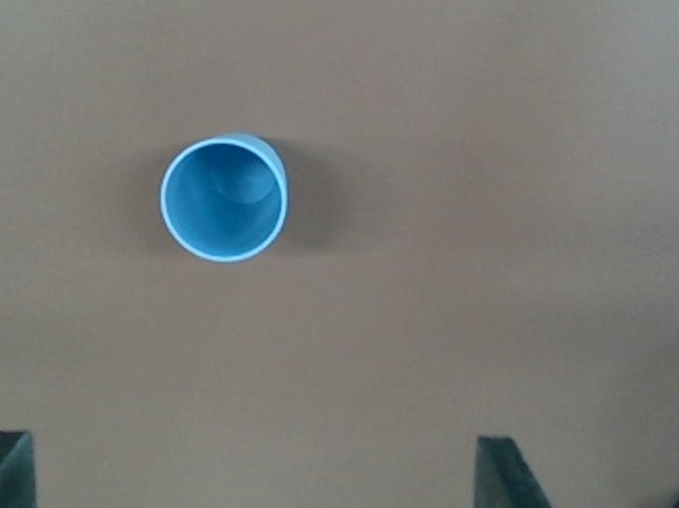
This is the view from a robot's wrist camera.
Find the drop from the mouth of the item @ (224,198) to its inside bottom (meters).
0.099 m
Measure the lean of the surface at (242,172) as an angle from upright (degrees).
84°
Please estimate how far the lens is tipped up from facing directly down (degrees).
16°
